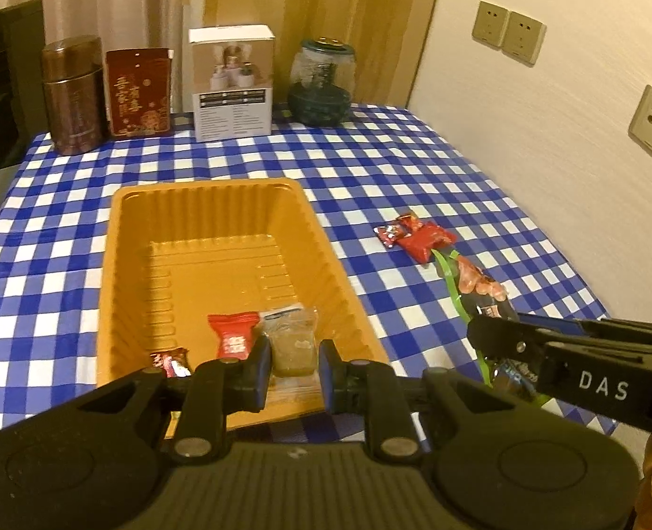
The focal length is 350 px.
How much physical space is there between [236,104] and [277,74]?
0.591 ft

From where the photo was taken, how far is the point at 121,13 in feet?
3.133

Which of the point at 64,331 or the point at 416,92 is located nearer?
the point at 64,331

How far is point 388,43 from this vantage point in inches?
26.91

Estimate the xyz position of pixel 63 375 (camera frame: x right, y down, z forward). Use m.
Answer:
(-0.237, 0.103, 0.244)

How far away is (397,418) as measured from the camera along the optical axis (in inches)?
2.84

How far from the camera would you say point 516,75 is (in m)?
0.524

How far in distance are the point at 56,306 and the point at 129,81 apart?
385mm

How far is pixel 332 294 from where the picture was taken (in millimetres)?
320

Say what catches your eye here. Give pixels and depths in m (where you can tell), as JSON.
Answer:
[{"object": "orange tray", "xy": [136, 264], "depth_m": 0.328}, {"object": "clear wrapper", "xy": [293, 350]}, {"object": "red candy", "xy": [233, 335], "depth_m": 0.290}]

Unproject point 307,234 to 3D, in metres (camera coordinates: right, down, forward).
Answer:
(-0.019, -0.032, 0.367)

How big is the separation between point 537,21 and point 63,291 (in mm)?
823

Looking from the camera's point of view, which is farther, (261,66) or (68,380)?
(261,66)

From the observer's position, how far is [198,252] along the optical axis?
1.268 ft

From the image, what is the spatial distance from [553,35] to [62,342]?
82.4cm

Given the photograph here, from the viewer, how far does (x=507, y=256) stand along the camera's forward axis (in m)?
0.488

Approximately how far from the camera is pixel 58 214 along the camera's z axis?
374mm

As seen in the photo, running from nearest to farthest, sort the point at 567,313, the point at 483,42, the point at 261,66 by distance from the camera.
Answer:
the point at 567,313
the point at 261,66
the point at 483,42
